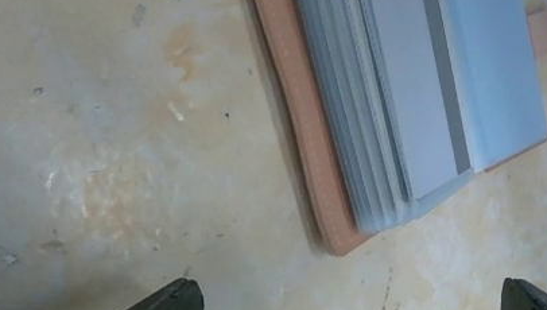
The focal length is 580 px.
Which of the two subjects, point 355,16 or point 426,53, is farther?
point 426,53

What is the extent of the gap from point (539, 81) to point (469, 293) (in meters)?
0.123

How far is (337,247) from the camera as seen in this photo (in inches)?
7.62

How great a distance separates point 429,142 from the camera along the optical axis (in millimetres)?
206

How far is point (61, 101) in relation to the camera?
15.3cm

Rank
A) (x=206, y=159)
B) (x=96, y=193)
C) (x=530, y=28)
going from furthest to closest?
(x=530, y=28), (x=206, y=159), (x=96, y=193)

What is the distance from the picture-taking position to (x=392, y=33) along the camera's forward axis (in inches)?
7.82

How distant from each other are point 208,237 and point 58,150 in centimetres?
4.7

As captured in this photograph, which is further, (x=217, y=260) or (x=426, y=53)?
(x=426, y=53)

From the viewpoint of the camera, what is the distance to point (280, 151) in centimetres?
19.2

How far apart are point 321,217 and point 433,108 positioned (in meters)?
0.061

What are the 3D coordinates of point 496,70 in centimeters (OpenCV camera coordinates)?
(9.7, -3.7, 24.9)

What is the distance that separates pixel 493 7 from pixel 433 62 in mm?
60

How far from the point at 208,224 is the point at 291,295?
0.039 metres

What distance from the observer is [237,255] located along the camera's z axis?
179mm

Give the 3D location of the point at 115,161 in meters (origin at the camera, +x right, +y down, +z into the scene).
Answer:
(-0.041, 0.002, 0.160)

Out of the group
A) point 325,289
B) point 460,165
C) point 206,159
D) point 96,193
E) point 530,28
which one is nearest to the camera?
point 96,193

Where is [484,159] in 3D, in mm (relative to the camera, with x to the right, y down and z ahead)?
(89, 2, 238)

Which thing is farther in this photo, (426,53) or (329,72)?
(426,53)

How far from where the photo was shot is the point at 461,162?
8.72 inches

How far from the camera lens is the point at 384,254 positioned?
217mm

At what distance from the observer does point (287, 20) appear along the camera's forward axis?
0.190 metres
